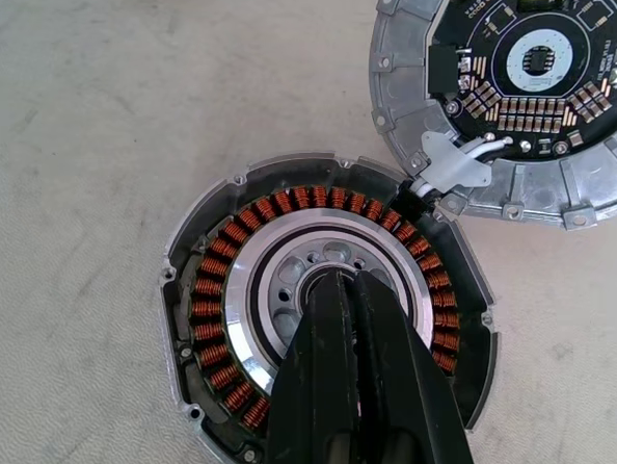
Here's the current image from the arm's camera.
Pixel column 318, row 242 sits 0.11 meters from the camera.
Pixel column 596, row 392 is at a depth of 0.14 meters.
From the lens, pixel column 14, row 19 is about 0.15 meters away.
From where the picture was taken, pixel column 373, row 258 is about 0.11 meters away.
